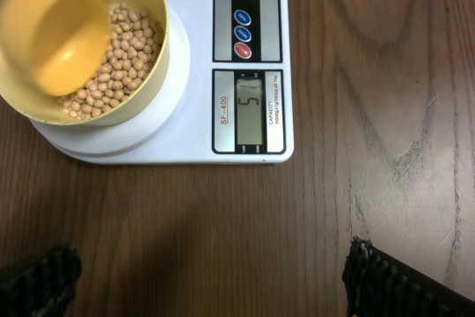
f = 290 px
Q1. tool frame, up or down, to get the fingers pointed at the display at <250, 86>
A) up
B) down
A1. A

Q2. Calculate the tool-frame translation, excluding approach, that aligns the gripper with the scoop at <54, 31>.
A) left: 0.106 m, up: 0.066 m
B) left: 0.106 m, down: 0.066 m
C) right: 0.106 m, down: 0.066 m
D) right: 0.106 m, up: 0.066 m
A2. A

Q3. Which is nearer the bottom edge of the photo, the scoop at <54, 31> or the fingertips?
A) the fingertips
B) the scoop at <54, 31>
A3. A

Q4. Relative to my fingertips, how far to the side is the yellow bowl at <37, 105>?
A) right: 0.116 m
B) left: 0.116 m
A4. B

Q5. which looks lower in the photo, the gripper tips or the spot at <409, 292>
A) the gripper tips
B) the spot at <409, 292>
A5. B

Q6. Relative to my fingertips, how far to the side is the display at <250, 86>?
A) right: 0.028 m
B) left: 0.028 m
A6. A

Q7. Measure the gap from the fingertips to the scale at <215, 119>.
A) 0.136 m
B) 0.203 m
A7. A

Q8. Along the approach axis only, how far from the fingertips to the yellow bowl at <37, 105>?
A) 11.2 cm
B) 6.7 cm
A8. A

